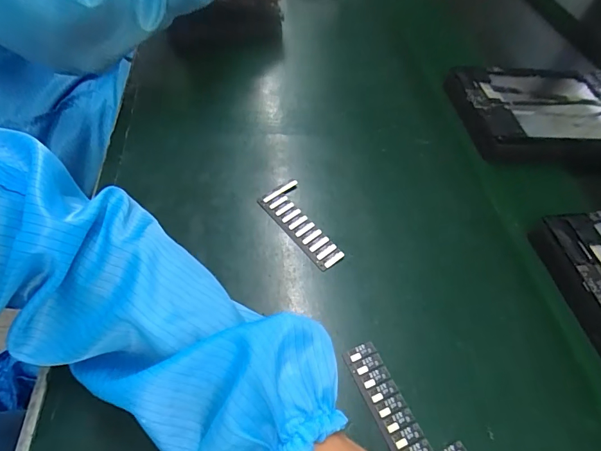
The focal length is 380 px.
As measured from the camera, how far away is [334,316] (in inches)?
11.75

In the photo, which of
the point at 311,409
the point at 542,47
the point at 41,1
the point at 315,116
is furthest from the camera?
the point at 542,47

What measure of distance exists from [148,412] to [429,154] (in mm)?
351

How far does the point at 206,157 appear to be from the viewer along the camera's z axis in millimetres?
395

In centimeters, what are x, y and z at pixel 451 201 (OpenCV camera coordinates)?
(15.0, -2.4, 37.7)

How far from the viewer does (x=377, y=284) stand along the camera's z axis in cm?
31.9

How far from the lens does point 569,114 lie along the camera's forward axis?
0.458 meters

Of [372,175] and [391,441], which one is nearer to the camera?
[391,441]

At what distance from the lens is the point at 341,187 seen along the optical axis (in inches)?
15.23

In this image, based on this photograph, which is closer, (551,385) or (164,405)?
(164,405)

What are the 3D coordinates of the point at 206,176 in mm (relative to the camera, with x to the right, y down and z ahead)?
(-93, -49, 377)

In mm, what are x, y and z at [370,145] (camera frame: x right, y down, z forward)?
(80, -91, 430)

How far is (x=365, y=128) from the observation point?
1.493 feet

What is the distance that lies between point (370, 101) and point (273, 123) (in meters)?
0.137

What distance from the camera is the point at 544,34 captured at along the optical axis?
42.10 inches

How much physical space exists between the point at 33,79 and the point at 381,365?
0.597 metres

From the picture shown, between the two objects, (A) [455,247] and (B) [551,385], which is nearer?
(B) [551,385]

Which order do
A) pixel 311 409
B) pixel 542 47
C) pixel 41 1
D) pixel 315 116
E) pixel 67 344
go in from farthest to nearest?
1. pixel 542 47
2. pixel 315 116
3. pixel 41 1
4. pixel 67 344
5. pixel 311 409

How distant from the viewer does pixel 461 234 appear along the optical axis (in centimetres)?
35.4

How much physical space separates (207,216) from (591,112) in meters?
0.471

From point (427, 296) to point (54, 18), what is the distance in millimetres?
416

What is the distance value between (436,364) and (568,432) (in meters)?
0.091

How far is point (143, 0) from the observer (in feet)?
1.280
